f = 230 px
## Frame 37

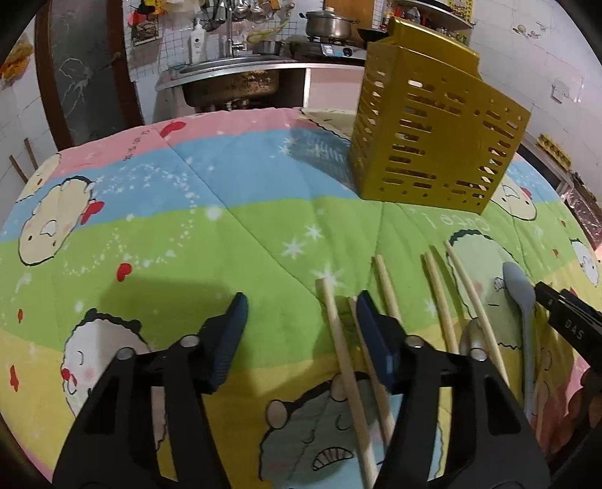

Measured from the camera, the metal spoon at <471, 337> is 11 cm away.
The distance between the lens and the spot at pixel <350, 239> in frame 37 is 16 cm.
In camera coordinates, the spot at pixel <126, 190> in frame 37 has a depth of 18 cm.
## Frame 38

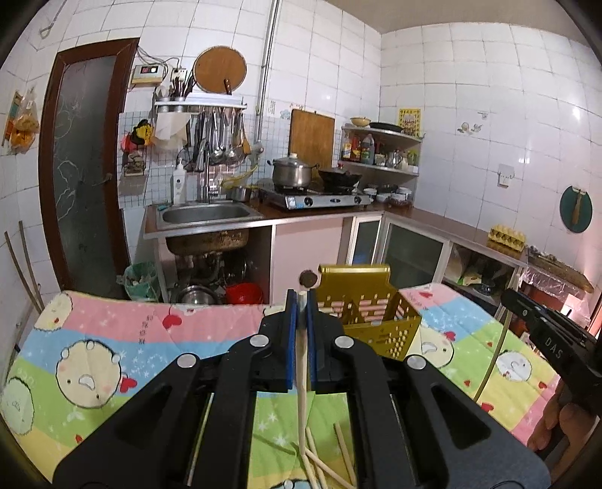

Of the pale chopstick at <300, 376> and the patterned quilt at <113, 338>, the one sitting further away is the patterned quilt.
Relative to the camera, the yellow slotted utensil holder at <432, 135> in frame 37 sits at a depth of 14 cm.
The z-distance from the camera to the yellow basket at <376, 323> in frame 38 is 25 cm.
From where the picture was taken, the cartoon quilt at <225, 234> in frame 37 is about 16 cm away.
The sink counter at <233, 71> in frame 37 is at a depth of 67 cm.
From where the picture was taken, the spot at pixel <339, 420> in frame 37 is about 9 cm away.
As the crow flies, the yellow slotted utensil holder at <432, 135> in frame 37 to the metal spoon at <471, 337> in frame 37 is 15 cm.
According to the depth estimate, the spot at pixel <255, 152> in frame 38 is 147 cm from the camera.
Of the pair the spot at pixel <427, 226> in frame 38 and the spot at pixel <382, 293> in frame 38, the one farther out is the spot at pixel <427, 226> in frame 38.
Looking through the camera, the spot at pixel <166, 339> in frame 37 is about 11 cm away.
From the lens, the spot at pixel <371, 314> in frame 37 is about 9 cm away.
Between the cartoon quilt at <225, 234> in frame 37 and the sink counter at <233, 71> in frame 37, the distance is 82 cm.
